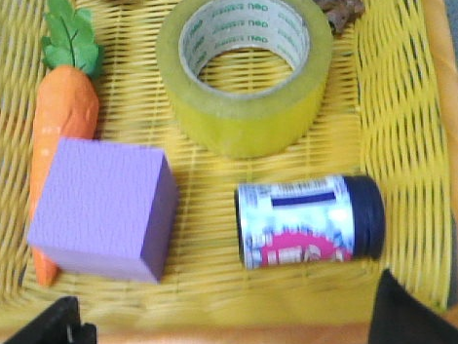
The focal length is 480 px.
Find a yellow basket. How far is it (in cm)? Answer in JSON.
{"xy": [391, 120], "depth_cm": 30.2}
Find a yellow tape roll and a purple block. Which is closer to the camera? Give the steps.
Yellow tape roll: at (248, 12), depth ≈ 33.1 cm
Purple block: at (102, 221), depth ≈ 24.6 cm
Comparison: 24.6 < 33.1
Closer: purple block
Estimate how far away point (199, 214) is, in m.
0.308
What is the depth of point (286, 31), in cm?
32.6
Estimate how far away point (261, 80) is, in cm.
35.5
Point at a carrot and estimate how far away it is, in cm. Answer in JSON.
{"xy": [68, 104], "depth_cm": 31.1}
